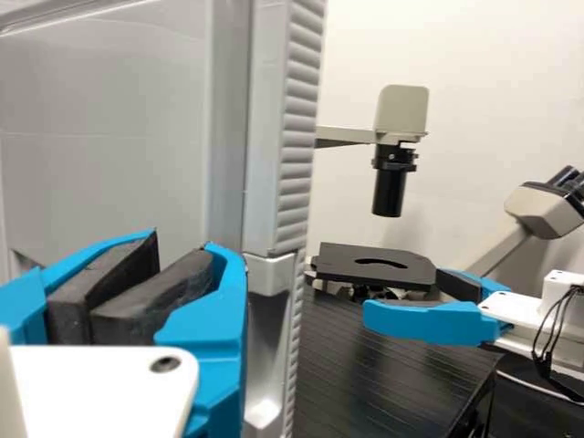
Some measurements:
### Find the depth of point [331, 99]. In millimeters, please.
Approximately 1025 millimeters.

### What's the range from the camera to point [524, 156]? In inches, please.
Approximately 32.0 inches.

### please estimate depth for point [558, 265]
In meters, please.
Approximately 0.791 meters.

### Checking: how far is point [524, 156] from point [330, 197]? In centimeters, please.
Approximately 43.8 centimeters.

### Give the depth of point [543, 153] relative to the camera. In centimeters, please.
Approximately 79.3 centimeters.

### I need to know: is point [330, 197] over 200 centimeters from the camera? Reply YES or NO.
NO.

